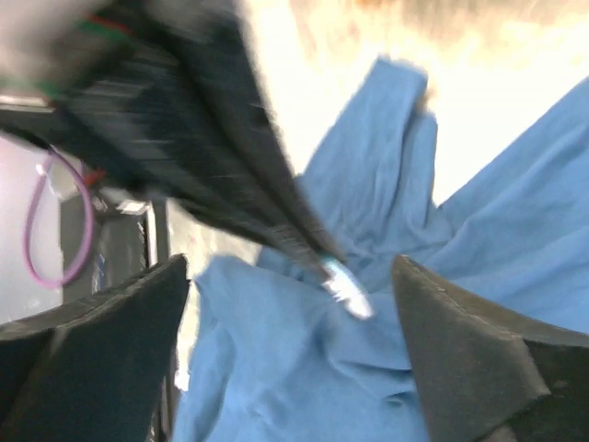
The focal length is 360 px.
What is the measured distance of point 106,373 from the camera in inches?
3.47

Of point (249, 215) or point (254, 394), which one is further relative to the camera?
point (254, 394)

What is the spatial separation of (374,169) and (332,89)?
103 millimetres

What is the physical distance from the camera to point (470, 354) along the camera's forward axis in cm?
8.0

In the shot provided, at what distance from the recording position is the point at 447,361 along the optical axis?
0.304 feet

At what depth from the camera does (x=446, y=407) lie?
0.307 ft

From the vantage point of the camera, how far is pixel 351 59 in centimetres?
36.1

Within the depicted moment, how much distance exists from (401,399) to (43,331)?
0.248 metres

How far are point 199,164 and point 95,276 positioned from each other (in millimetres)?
357

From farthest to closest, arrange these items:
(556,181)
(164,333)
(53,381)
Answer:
(556,181)
(164,333)
(53,381)

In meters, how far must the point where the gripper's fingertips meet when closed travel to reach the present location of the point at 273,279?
0.148

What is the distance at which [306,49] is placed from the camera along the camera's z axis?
384 mm

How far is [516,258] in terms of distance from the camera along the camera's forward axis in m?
0.258

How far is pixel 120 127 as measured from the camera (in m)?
0.098

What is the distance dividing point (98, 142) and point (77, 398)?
7.0cm

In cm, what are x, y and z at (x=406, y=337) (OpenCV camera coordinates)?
(3.8, 4.3, 13.1)

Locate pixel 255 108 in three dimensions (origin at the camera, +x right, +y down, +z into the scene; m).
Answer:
(-0.016, -0.038, 0.125)

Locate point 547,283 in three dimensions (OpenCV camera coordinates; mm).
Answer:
(168, 44, 245)

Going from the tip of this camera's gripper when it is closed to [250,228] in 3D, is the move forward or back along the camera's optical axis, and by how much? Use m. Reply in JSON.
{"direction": "forward", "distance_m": 0.024}

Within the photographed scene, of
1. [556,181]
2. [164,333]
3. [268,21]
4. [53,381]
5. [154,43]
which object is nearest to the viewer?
[53,381]

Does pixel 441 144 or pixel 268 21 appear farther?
pixel 268 21

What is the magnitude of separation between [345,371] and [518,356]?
214mm

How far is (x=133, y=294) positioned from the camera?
10.2 centimetres

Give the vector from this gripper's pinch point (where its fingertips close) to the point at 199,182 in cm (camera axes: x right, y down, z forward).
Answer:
(-2.9, -3.1, -2.6)

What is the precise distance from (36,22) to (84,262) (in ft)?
1.266

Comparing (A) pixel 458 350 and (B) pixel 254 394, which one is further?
(B) pixel 254 394

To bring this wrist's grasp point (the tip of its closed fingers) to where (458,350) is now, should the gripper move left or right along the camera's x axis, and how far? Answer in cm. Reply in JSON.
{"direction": "right", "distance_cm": 4.3}
